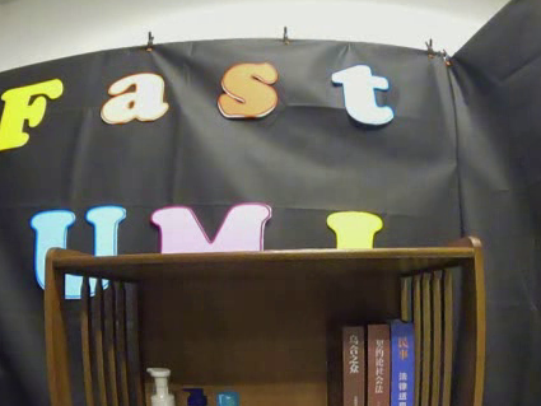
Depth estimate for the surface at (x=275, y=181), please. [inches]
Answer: Close to 51.6 inches.
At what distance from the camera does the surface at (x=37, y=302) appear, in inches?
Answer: Its depth is about 42.9 inches.
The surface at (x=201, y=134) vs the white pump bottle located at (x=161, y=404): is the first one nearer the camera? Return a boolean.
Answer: false
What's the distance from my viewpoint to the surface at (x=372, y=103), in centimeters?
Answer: The depth is 144.5 centimeters.
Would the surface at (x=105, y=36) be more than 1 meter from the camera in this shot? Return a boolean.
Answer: true
